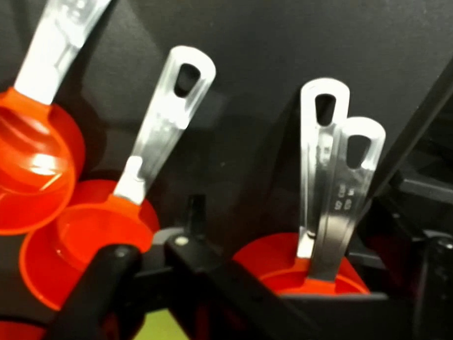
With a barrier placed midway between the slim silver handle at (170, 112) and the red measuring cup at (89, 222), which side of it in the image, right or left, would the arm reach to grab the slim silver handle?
right
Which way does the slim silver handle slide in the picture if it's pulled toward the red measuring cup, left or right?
left
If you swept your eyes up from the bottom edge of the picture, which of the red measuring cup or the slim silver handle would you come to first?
the red measuring cup
